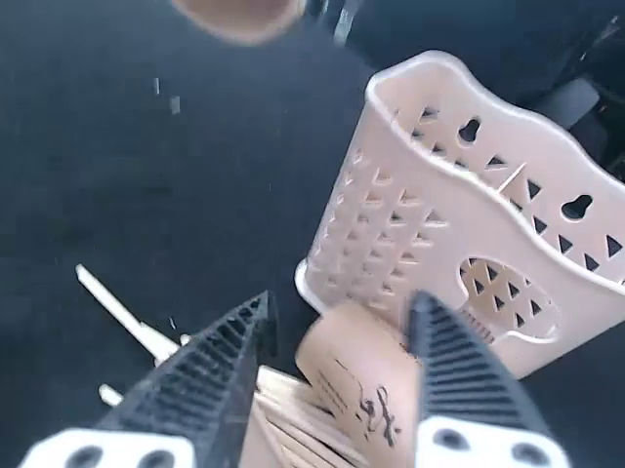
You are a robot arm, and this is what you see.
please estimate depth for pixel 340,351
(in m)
0.23 m
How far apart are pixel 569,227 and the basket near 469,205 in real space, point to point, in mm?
92 mm
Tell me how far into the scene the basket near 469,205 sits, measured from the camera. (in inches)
7 in
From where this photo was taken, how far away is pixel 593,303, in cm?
18 cm
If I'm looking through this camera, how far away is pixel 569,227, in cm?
24 cm
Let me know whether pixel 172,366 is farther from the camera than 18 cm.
no
